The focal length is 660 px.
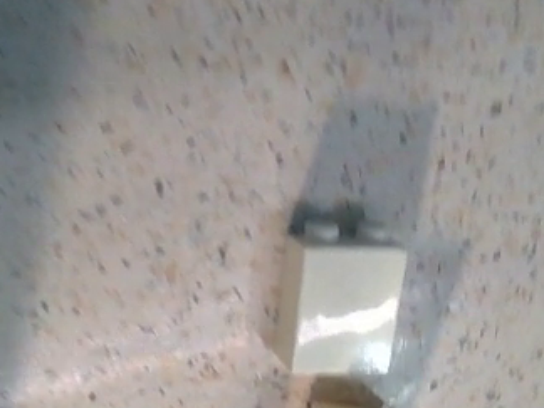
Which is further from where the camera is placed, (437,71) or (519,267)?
(519,267)

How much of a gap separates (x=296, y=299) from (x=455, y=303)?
6.2cm

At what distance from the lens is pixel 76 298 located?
0.583ft

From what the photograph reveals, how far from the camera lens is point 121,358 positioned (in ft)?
0.61

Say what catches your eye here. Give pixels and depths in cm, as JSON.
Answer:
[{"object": "upright brick", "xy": [345, 311], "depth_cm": 18.8}]

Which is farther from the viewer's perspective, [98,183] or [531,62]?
[531,62]

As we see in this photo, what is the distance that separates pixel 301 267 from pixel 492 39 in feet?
0.29

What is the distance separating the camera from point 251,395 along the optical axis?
0.20 metres

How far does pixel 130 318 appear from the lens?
0.18 meters

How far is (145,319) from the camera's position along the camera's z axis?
0.608ft

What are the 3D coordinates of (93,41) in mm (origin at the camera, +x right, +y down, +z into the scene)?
(-46, -42, 166)

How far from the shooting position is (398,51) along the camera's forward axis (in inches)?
7.64

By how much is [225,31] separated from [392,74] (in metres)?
0.05

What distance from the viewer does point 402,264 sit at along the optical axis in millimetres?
191

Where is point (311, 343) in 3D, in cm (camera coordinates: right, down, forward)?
(1.1, 4.0, 18.7)

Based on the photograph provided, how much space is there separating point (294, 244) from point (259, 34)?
0.190 ft

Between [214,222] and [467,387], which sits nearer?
[214,222]

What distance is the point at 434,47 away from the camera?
19.7 cm
